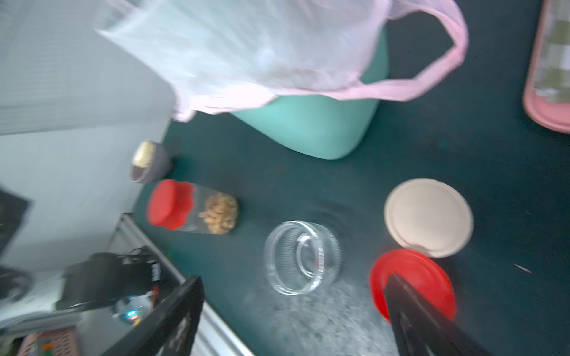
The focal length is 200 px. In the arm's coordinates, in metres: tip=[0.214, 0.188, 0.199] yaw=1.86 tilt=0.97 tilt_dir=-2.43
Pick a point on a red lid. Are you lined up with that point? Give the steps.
Red lid: pixel (169, 204)
Spot straight below the gripper: (368, 273)
Offset right in the image ≈ -0.241 m
Offset up in the image ≈ 0.079 m
Image right, in the arm's axes = (cos(yaw), sin(yaw)) = (cos(1.86), sin(1.86)) = (-0.285, 0.958)
Image up, in the arm's axes = (-sin(yaw), cos(yaw)) = (-0.958, -0.285)
Move = offset right · image right + offset up · image up = -0.241 · (-0.285, 0.958) + 0.079 · (-0.958, -0.285) = (-0.007, -0.253) m
Target = tip + move = (0.214, 0.188) + (-0.007, -0.253) = (0.207, -0.065) m
Length of the move = √((-0.007)² + (-0.253)²) = 0.253 m
Lined up (within 0.02 m)? 0.253 ≥ 0.02, so no
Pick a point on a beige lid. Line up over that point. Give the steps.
Beige lid: pixel (429, 217)
Spot straight below the gripper: (368, 273)
Offset right in the image ≈ 0.070 m
Offset up in the image ≈ 0.054 m
Image right, in the arm's axes = (cos(yaw), sin(yaw)) = (cos(1.86), sin(1.86)) = (-0.285, 0.958)
Image up, in the arm's axes = (-sin(yaw), cos(yaw)) = (-0.958, -0.285)
Move = offset right · image right + offset up · image up = 0.070 · (-0.285, 0.958) + 0.054 · (-0.958, -0.285) = (-0.072, 0.052) m
Target = tip + move = (0.214, 0.188) + (-0.072, 0.052) = (0.142, 0.240) m
Length of the move = √((-0.072)² + 0.052²) = 0.089 m
Already lined up (within 0.02 m)? 0.089 ≥ 0.02, so no
